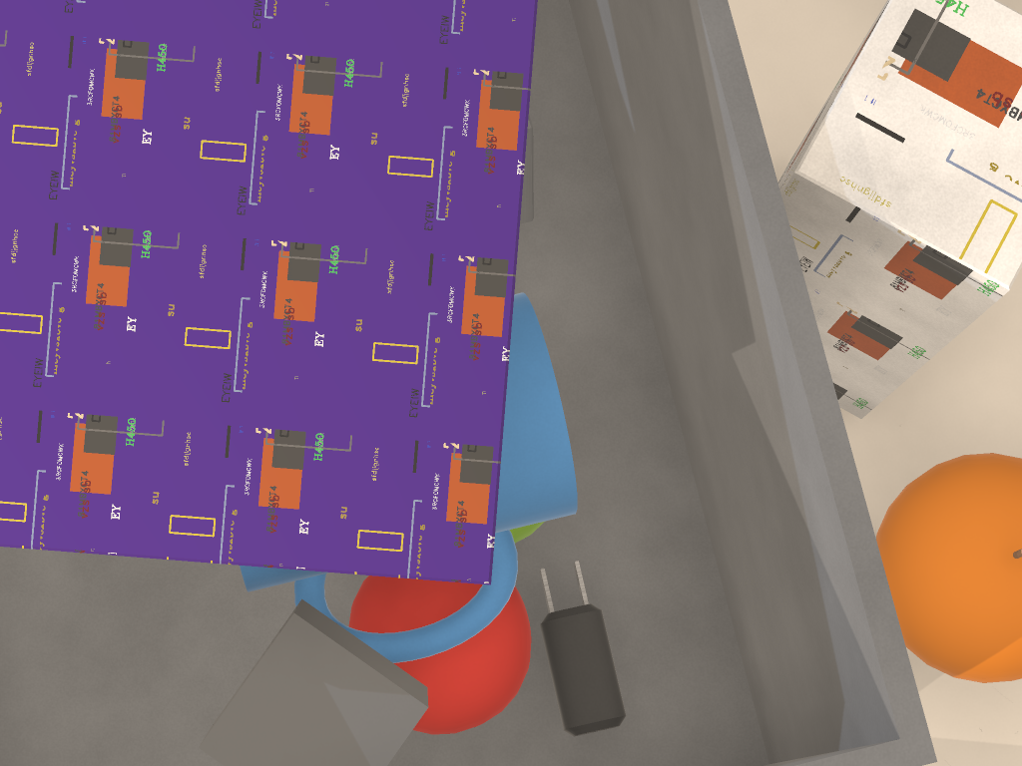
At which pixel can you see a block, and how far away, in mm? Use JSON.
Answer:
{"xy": [317, 702], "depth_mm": 707}

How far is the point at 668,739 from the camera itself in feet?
2.789

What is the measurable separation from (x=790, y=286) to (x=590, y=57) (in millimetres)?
247

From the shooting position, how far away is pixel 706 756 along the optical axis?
0.850 meters

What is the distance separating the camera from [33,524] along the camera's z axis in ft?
2.133

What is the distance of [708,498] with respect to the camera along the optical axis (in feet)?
2.787

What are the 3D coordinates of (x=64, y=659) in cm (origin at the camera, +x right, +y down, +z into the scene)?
(-16.1, 10.0, 84.4)

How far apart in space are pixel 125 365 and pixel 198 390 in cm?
2.1

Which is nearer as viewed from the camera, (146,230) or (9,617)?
(146,230)

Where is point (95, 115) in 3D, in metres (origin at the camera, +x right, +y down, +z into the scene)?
(-0.116, -0.075, 0.653)

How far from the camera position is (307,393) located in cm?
65.3

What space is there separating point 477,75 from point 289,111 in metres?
0.053

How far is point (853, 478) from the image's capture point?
2.135 feet

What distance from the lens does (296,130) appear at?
0.654m

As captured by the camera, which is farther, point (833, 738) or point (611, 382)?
point (611, 382)

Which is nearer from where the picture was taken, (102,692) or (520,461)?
(520,461)

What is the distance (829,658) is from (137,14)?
0.277 m

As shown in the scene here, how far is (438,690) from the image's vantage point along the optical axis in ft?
2.549
